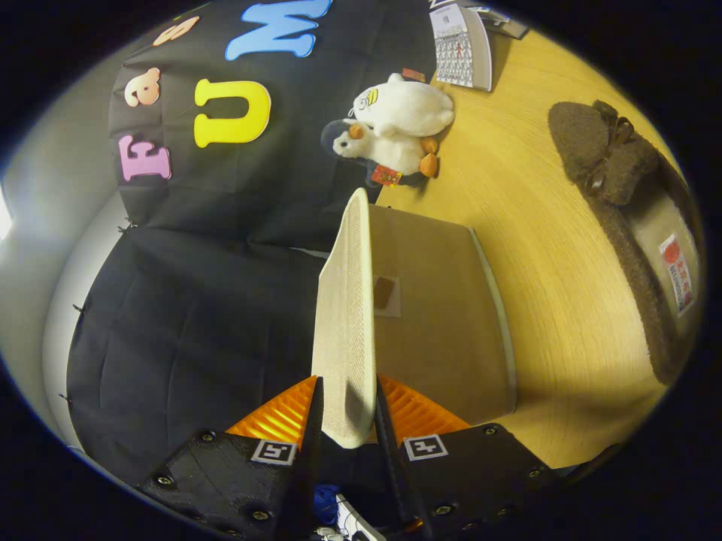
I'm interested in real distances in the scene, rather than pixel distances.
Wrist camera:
Q: Now find how far point (416, 453) is from point (320, 228).
A: 0.987 m
Q: depth of point (416, 453)
A: 0.059 m
Q: how much further is point (320, 228) than point (326, 167) from the cam
A: 0.219 m
Q: what is distance between point (486, 201) and point (435, 125)
A: 0.198 m
